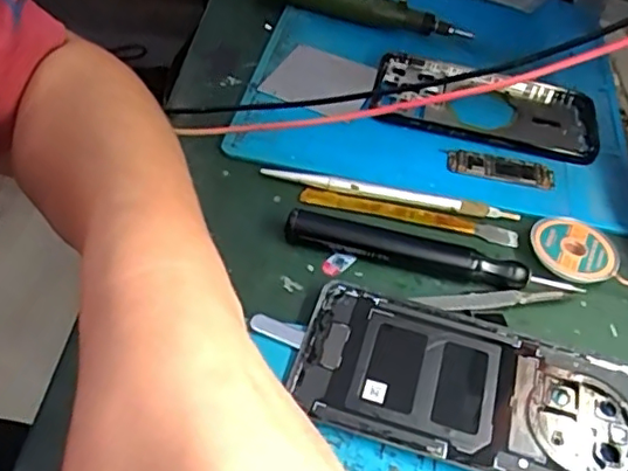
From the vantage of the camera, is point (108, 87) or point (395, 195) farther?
point (395, 195)

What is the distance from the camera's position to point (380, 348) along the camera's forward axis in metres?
0.293

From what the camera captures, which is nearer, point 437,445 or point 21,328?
point 437,445

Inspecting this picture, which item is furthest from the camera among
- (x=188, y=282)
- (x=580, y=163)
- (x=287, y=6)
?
(x=287, y=6)

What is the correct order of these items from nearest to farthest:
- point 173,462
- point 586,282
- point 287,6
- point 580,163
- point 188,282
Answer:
point 173,462 < point 188,282 < point 586,282 < point 580,163 < point 287,6

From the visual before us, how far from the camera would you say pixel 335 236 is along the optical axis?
33.3cm

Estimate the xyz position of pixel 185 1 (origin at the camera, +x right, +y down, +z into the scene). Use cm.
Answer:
(-19.4, -35.3, 97.5)

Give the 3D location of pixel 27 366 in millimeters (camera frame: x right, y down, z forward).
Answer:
(-489, 223, 1129)

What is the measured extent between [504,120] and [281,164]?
0.158m

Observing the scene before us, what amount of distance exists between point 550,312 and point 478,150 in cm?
12.1

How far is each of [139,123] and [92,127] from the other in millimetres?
20

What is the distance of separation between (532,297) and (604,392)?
0.058 m

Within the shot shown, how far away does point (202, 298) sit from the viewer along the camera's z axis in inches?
7.85

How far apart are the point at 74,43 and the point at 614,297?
0.306m

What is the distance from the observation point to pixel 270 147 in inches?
15.34

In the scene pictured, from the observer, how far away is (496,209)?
367mm

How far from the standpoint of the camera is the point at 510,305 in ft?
1.058

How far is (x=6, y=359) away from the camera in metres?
1.139

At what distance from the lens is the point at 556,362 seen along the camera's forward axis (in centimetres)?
29.5

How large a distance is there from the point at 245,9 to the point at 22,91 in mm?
234

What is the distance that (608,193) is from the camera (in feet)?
1.280

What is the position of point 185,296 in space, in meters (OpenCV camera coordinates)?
(-0.038, 0.018, 0.194)

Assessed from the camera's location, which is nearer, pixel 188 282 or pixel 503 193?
pixel 188 282
